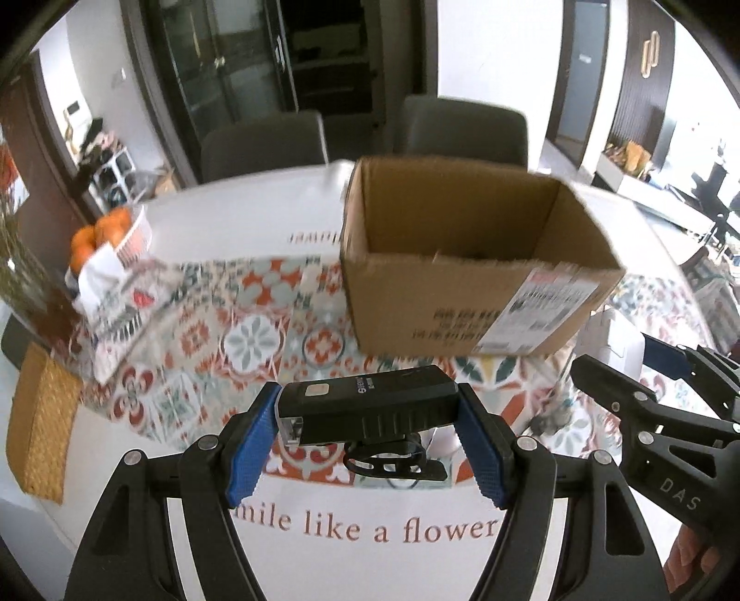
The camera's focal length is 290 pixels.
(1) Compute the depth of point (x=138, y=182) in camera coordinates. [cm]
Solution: 121.1 cm.
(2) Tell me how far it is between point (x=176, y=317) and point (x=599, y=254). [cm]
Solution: 53.8 cm.
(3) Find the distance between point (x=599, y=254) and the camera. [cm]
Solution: 19.6 cm.
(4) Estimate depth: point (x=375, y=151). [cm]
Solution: 155.0 cm.
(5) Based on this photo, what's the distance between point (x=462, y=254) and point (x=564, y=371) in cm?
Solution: 20.1 cm.
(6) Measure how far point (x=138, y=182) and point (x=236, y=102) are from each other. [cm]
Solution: 79.2 cm.
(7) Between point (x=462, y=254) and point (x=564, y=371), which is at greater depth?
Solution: Point (x=462, y=254).
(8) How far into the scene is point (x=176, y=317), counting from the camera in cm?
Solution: 36.5 cm.
